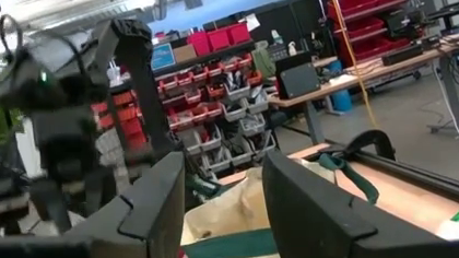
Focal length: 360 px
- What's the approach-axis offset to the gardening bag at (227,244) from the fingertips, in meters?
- 0.126 meters
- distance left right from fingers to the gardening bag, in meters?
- Right by 0.022 meters
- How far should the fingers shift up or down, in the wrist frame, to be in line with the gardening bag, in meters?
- Down by 0.145 meters
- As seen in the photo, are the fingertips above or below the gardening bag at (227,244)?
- Above
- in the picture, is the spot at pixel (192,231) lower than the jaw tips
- Yes
